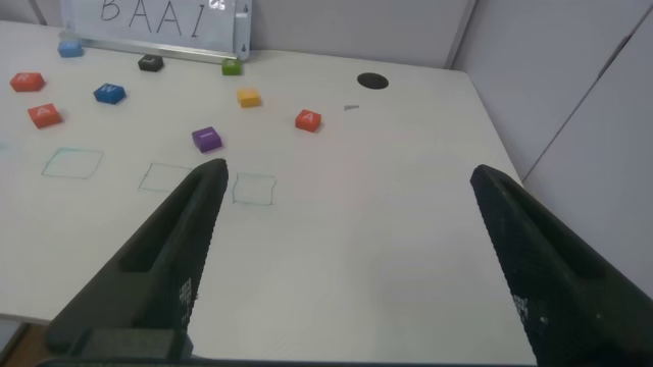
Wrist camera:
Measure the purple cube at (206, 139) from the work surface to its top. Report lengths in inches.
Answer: 0.6
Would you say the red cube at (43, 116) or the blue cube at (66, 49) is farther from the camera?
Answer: blue cube
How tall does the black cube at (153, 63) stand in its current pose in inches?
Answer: 0.7
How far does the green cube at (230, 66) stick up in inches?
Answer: 0.7
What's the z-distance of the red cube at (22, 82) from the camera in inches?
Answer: 19.4
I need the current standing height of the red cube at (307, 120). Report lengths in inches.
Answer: 0.6
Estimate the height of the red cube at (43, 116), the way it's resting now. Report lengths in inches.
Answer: 0.6
